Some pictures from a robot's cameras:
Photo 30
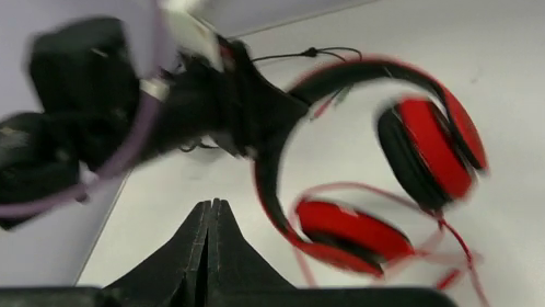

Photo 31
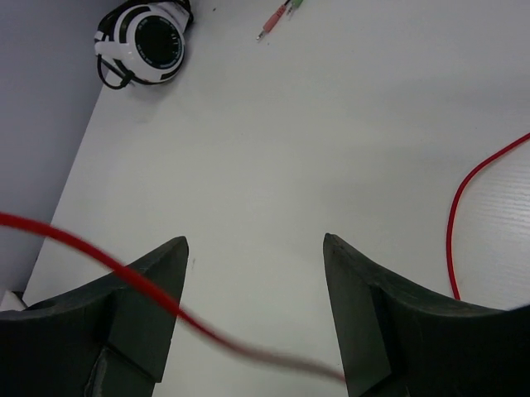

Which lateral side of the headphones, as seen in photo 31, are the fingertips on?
right
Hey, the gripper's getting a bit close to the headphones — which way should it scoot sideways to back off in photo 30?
left
